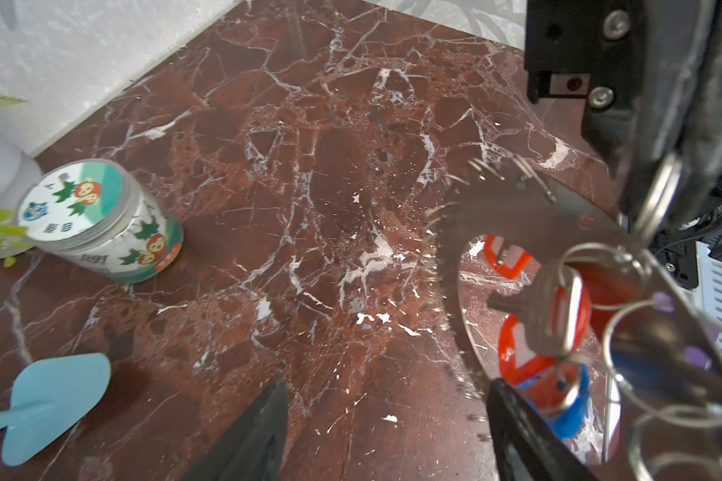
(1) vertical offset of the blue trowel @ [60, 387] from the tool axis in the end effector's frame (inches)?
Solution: 5.4 in down
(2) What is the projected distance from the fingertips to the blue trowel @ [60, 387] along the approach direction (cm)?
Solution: 10.9 cm
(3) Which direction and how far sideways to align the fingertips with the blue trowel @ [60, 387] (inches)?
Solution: 11.1 in left
